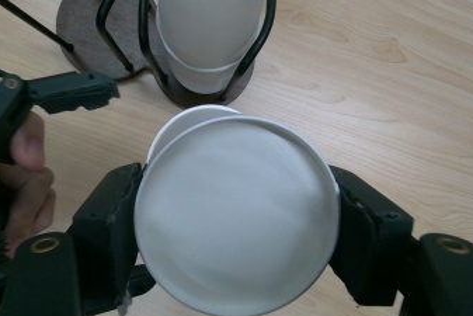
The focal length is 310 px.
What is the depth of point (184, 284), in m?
0.079
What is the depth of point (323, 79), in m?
0.329
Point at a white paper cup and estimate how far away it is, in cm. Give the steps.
Pixel: (237, 201)
Endpoints: (135, 215), (338, 215)
Size in pixels = 338 - 135 = 203 px
Physical size: about 5.2 cm
Depth = focal length * physical size / size in pixels = 310 * 5.2 / 203 = 7.9 cm
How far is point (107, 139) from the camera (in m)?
0.332
